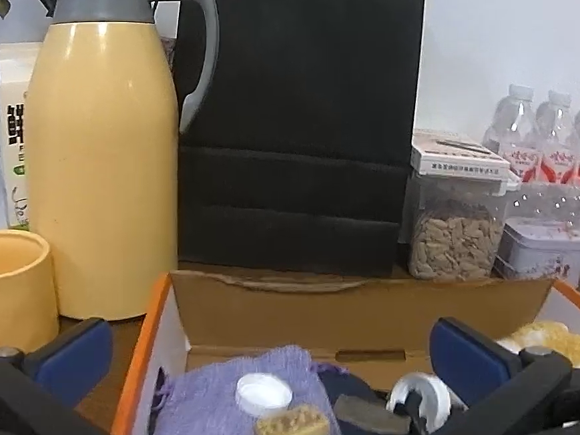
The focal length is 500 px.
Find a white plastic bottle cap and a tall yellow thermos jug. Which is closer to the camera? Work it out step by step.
White plastic bottle cap: pixel (264, 393), depth ≈ 24.8 cm
Tall yellow thermos jug: pixel (105, 160), depth ≈ 37.7 cm
Depths: 24.8 < 37.7
Answer: white plastic bottle cap
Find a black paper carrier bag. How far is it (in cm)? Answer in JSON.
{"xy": [299, 117], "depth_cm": 51.1}
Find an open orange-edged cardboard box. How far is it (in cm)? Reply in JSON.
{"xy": [362, 303], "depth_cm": 37.0}
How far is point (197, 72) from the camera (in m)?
0.508
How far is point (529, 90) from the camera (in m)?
0.561
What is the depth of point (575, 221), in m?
0.588
